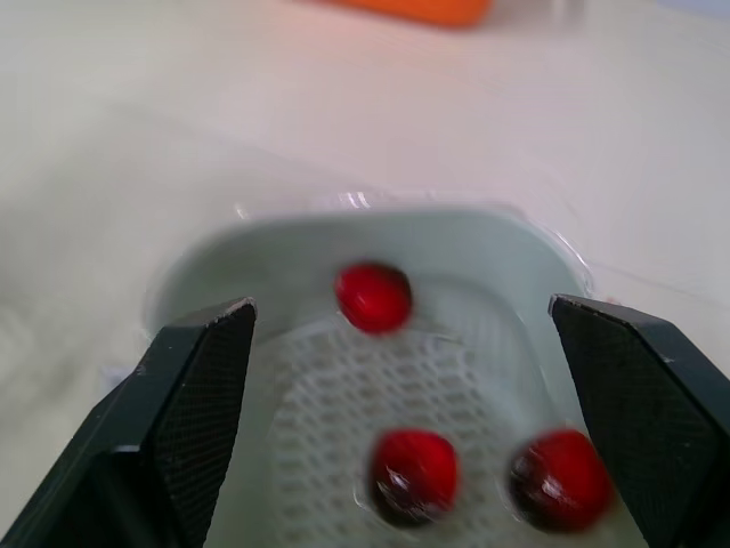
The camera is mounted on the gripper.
Query: Tell me if pixel 440,282 is beyond 7.9 centimetres from the camera.
A: Yes
B: No
Result: A
Query: depth from camera for pixel 457,425
A: 10.9 centimetres
B: 17.4 centimetres
Result: B
Query: How much distance separates the camera from pixel 600,392?
A: 8.1 centimetres
B: 0.9 centimetres
C: 3.9 centimetres
D: 1.8 centimetres
Result: A
Query: What depth would a depth sensor at the camera report for pixel 82,338?
A: 20.5 centimetres
B: 52.1 centimetres
C: 83.1 centimetres
D: 32.6 centimetres
Result: A
Query: What's the range from the camera to pixel 540,506?
A: 13.5 centimetres
B: 42.4 centimetres
C: 24.0 centimetres
D: 75.0 centimetres
Result: A
Query: Could you work out the distance between pixel 82,338 and pixel 600,392?
A: 5.7 centimetres
B: 3.0 centimetres
C: 11.0 centimetres
D: 21.4 centimetres
Result: D
